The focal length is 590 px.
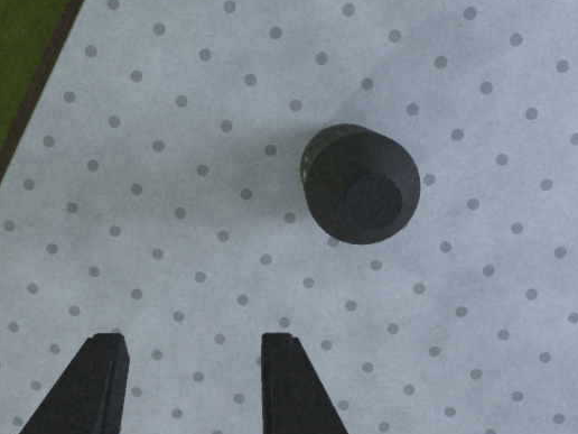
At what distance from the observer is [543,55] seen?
0.447 meters

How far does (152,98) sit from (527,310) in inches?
13.28

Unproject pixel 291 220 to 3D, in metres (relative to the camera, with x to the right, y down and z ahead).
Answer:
(0.002, 0.002, 0.469)

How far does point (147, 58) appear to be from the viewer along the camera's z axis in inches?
17.36

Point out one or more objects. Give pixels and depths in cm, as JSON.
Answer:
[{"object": "bottle", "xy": [359, 184], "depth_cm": 32.0}]

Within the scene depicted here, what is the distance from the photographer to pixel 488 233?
18.67 inches

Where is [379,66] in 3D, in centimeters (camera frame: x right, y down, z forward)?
(6.6, -11.2, 44.6)

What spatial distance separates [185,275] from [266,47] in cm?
18.9

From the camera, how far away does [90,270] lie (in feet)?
1.558

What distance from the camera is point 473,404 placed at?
1.653ft

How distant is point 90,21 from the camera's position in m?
0.435

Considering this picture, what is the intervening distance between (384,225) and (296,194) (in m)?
0.149

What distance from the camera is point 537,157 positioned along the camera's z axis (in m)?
0.462

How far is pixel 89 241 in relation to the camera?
47.0 centimetres
